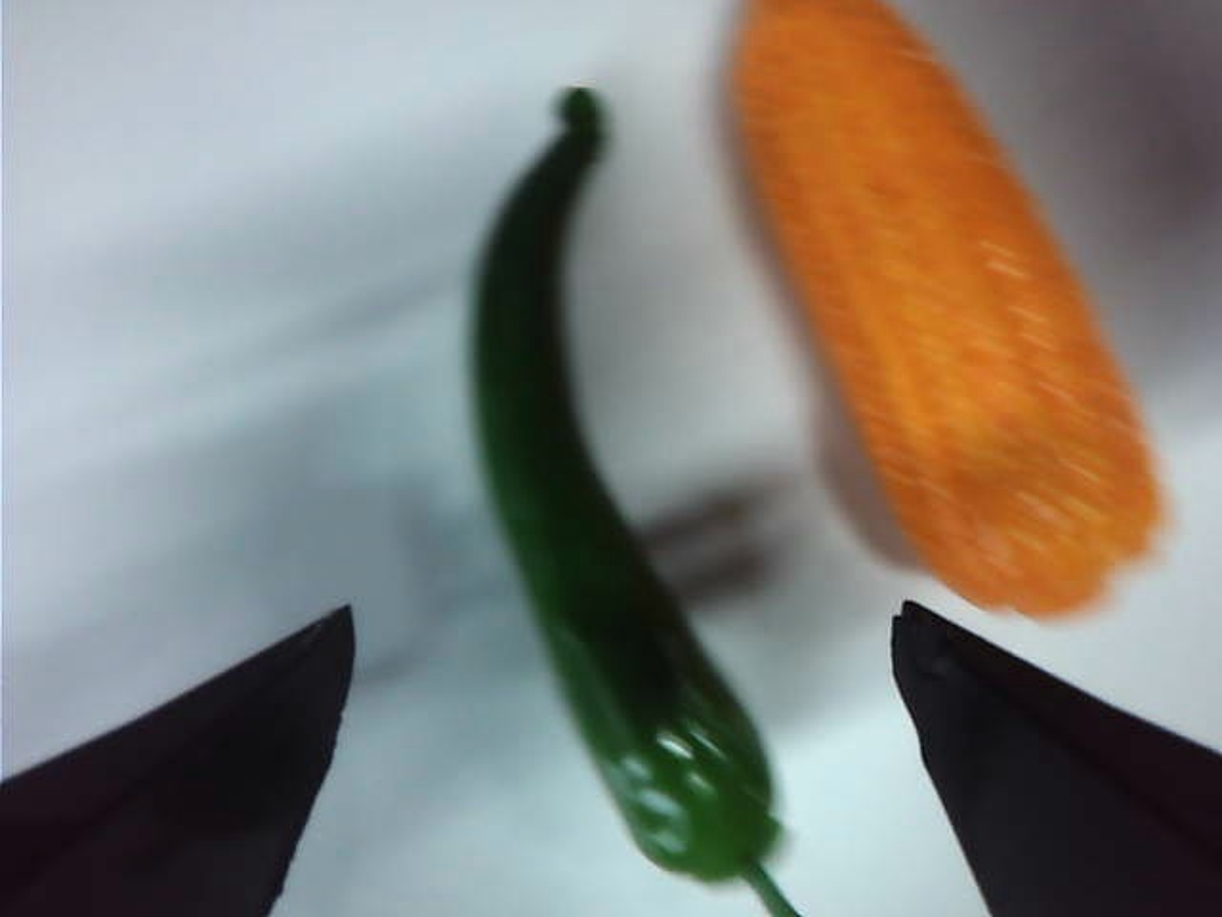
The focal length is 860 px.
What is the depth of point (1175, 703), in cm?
20.4
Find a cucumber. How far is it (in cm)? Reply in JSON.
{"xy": [592, 554], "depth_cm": 15.8}
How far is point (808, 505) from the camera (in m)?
0.201
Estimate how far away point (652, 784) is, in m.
0.146
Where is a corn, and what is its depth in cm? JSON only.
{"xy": [946, 327], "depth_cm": 15.5}
